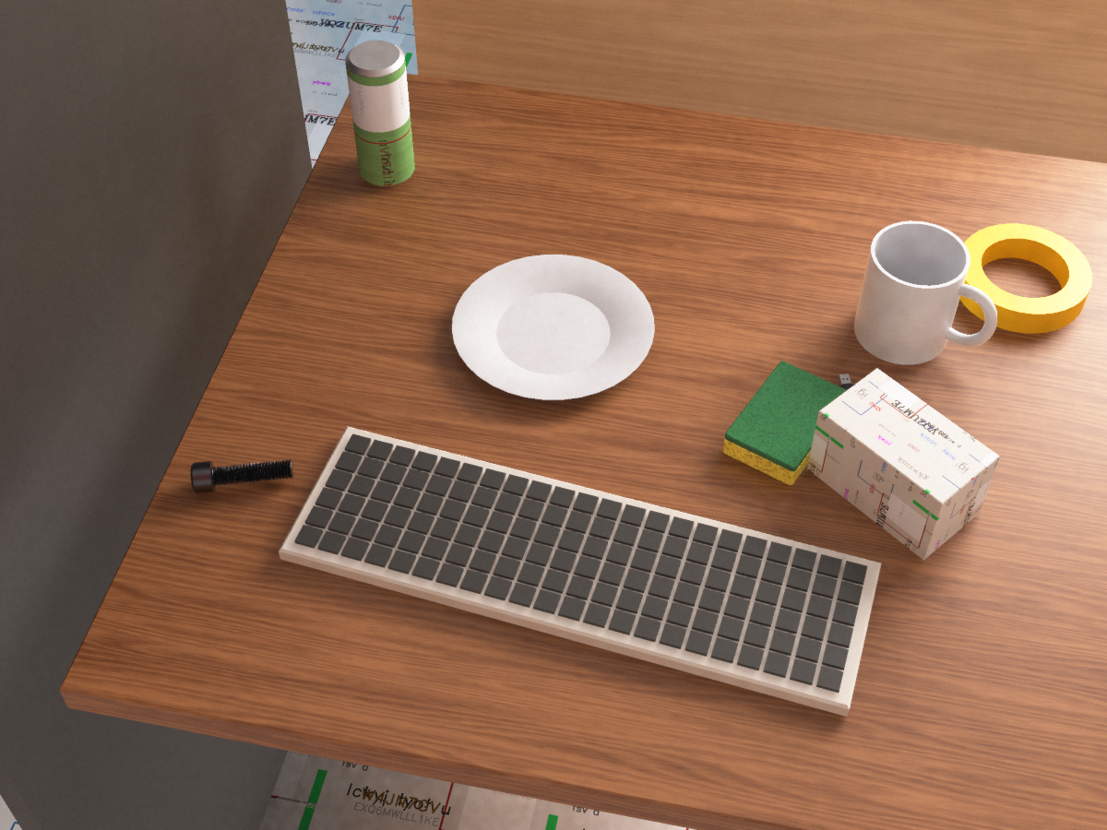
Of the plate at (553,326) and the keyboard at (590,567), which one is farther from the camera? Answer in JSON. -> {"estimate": "plate"}
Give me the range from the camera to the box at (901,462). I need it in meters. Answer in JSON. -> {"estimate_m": 1.091}
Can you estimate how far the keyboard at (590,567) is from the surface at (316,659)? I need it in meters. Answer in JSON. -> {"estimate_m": 0.211}
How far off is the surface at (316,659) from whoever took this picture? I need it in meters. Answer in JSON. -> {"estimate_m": 1.064}
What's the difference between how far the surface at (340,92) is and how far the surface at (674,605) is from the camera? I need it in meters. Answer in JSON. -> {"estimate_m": 1.776}
